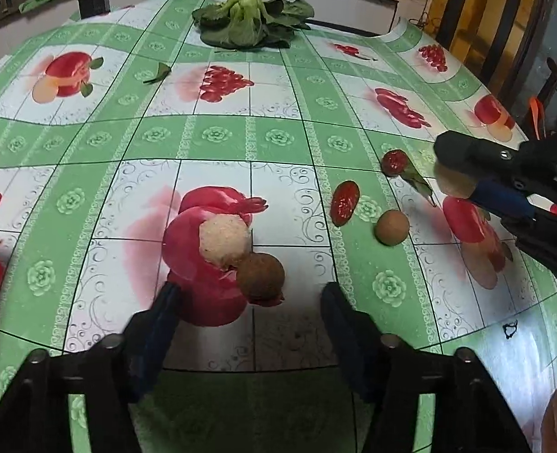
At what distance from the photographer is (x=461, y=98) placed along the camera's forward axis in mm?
353

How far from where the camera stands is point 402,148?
0.24 metres

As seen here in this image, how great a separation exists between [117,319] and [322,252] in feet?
0.38

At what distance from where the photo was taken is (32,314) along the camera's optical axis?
99 mm

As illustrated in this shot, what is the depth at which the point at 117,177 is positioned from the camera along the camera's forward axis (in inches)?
6.43

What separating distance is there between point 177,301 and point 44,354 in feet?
0.19

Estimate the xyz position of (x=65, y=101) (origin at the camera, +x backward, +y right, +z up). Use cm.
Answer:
(-20.1, -21.7, 12.8)

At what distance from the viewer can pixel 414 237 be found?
174 millimetres

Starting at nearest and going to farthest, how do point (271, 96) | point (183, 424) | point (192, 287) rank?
point (183, 424) → point (192, 287) → point (271, 96)

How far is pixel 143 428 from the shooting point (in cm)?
8.6

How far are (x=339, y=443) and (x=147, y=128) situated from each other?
0.24 metres

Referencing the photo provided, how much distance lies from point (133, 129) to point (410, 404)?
0.24 metres

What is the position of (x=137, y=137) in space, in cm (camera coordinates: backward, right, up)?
(-18.9, -10.9, 6.9)

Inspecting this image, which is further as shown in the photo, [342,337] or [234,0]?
[234,0]

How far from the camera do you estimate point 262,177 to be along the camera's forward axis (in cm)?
18.3

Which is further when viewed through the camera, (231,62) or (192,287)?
(231,62)

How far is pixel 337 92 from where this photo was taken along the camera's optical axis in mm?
279

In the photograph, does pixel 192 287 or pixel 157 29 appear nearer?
pixel 192 287

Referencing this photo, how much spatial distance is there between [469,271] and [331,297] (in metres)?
0.13

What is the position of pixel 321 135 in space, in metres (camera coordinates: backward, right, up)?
(-0.223, 0.037, 0.076)

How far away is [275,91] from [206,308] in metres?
0.22

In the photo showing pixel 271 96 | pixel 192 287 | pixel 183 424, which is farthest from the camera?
pixel 271 96

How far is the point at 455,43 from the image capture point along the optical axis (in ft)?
3.07
